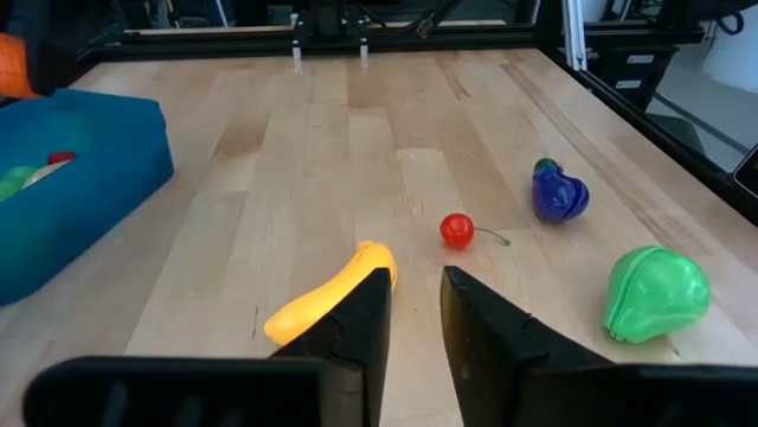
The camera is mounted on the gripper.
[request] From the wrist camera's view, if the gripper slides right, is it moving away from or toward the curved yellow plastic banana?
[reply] away from
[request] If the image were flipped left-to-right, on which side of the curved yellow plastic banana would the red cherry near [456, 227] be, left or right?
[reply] left
